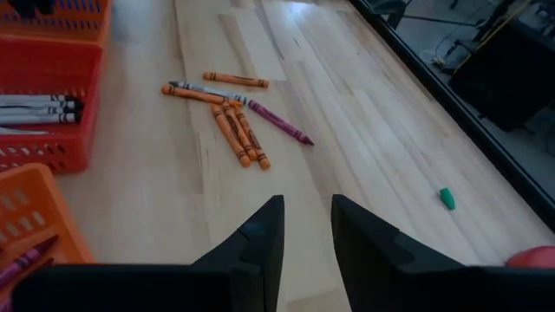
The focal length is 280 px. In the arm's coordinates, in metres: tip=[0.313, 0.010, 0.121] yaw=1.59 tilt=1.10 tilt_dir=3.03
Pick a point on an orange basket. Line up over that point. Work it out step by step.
Orange basket: pixel (35, 217)
Spot straight below the gripper: (251, 300)
Offset right in the picture ≈ -0.154 m
Offset up in the picture ≈ 0.038 m
Picture right, in the arm's axes = (cos(yaw), sin(yaw)) = (cos(1.59), sin(1.59)) = (-0.019, 1.000)
Picture up, in the arm's axes = (-sin(yaw), cos(yaw)) = (-1.000, -0.019)
Move = offset right · picture right + offset up · picture up = -0.154 · (-0.019, 1.000) + 0.038 · (-1.000, -0.019) = (-0.035, -0.155) m
Goal = tip + move = (0.313, 0.010) + (-0.035, -0.155) = (0.278, -0.145) m
Distance to move = √((-0.035)² + (-0.155)²) = 0.159 m
Lined up already (within 0.02 m)? 0.159 ≥ 0.02, so no
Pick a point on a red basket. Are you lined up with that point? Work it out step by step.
Red basket: pixel (47, 68)
Spot straight below the gripper: (251, 300)
Offset right in the picture ≈ -0.207 m
Offset up in the picture ≈ 0.173 m
Picture right, in the arm's axes = (cos(yaw), sin(yaw)) = (cos(1.59), sin(1.59)) = (-0.019, 1.000)
Picture up, in the arm's axes = (-sin(yaw), cos(yaw)) = (-1.000, -0.019)
Move = offset right · picture right + offset up · picture up = -0.207 · (-0.019, 1.000) + 0.173 · (-1.000, -0.019) = (-0.169, -0.210) m
Goal = tip + move = (0.313, 0.010) + (-0.169, -0.210) = (0.144, -0.200) m
Distance to move = √((-0.169)² + (-0.210)²) = 0.270 m
Lined up (within 0.02 m)? 0.270 ≥ 0.02, so no
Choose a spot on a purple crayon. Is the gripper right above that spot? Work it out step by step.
Purple crayon: pixel (257, 107)
Spot straight below the gripper: (251, 300)
Offset right in the picture ≈ -0.008 m, after correcting for the viewing angle (in raw pixels, the point is right of the landing spot)
Offset up in the picture ≈ 0.206 m
Picture right, in the arm's axes = (cos(yaw), sin(yaw)) = (cos(1.59), sin(1.59)) = (-0.019, 1.000)
Picture up, in the arm's axes = (-sin(yaw), cos(yaw)) = (-1.000, -0.019)
Move = offset right · picture right + offset up · picture up = -0.008 · (-0.019, 1.000) + 0.206 · (-1.000, -0.019) = (-0.206, -0.012) m
Goal = tip + move = (0.313, 0.010) + (-0.206, -0.012) = (0.107, -0.002) m
Distance to move = √((-0.206)² + (-0.012)²) = 0.206 m
Lined up (within 0.02 m)? 0.206 ≥ 0.02, so no
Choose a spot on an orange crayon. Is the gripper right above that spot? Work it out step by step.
Orange crayon: pixel (220, 118)
Spot straight below the gripper: (251, 300)
Offset right in the picture ≈ -0.047 m
Offset up in the picture ≈ 0.177 m
Picture right, in the arm's axes = (cos(yaw), sin(yaw)) = (cos(1.59), sin(1.59)) = (-0.019, 1.000)
Picture up, in the arm's axes = (-sin(yaw), cos(yaw)) = (-1.000, -0.019)
Move = offset right · picture right + offset up · picture up = -0.047 · (-0.019, 1.000) + 0.177 · (-1.000, -0.019) = (-0.176, -0.050) m
Goal = tip + move = (0.313, 0.010) + (-0.176, -0.050) = (0.137, -0.040) m
Distance to move = √((-0.176)² + (-0.050)²) = 0.183 m
Lined up (within 0.02 m)? 0.183 ≥ 0.02, so no
